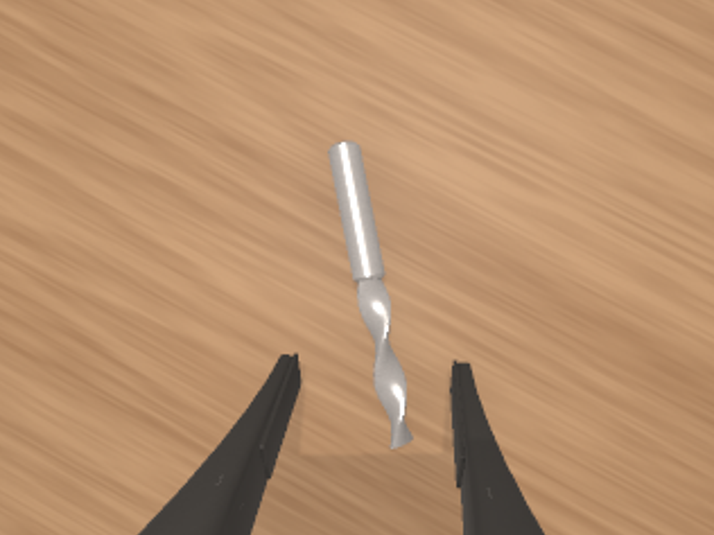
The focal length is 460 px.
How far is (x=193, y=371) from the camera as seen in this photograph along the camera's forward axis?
0.499ft

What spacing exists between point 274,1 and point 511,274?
112 millimetres

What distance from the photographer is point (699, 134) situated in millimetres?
132

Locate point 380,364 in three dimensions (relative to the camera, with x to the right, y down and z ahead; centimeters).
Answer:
(0.8, 2.9, 13.4)

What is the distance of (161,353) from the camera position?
0.154 metres

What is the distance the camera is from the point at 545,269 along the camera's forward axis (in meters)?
0.137

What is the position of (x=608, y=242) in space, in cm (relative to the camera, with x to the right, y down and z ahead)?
(7.7, -0.7, 13.4)

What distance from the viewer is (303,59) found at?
153 mm

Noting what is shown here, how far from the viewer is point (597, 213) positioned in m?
0.135

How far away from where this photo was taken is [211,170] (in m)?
0.156

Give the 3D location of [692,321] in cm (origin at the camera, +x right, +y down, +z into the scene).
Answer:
(10.1, 1.7, 12.8)

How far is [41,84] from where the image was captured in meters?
0.167

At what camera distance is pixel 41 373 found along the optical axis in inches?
6.31
